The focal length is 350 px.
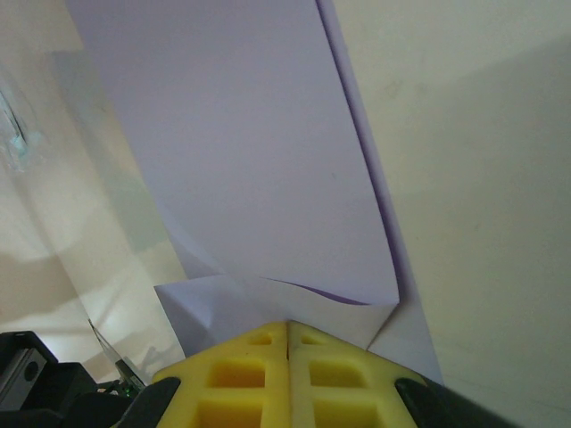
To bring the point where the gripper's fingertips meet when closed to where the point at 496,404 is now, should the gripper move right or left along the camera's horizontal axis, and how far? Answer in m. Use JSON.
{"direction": "right", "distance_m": 0.033}

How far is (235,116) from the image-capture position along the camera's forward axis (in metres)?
0.080

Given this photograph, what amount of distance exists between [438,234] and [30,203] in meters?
0.743

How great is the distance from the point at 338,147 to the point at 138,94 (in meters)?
0.085

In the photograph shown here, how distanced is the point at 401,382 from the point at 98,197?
8.02 inches

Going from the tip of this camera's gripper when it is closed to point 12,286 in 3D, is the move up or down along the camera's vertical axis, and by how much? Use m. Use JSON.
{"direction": "down", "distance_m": 0.093}

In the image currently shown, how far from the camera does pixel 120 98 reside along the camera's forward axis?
0.413 ft

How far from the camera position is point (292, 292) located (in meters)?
0.087

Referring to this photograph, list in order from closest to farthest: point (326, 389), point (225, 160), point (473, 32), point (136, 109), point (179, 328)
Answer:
1. point (473, 32)
2. point (326, 389)
3. point (225, 160)
4. point (136, 109)
5. point (179, 328)

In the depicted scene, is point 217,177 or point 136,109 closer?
point 217,177

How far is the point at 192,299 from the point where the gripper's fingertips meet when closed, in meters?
0.050

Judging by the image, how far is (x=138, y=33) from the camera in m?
0.100

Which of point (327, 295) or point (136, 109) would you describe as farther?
point (136, 109)

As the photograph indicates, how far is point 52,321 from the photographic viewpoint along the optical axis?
639mm

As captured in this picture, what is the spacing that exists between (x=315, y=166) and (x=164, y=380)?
48 millimetres

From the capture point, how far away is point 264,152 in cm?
7.6

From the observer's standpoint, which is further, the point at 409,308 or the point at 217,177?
the point at 217,177

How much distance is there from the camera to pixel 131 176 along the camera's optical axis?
149 mm

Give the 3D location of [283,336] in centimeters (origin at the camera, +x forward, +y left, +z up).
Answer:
(8.1, 0.0, -2.8)

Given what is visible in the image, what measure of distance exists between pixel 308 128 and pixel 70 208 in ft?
1.047

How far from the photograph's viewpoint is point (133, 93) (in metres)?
0.117

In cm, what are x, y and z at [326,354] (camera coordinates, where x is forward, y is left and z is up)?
(7.2, -0.9, -2.9)

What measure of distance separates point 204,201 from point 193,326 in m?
0.055

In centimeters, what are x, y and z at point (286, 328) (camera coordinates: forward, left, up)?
(8.5, -0.1, -2.8)

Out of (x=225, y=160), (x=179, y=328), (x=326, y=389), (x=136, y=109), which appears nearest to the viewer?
(x=326, y=389)

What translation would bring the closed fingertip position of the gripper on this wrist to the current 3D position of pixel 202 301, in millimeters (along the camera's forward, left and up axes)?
(33, 31, 2)

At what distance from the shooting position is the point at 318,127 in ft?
0.199
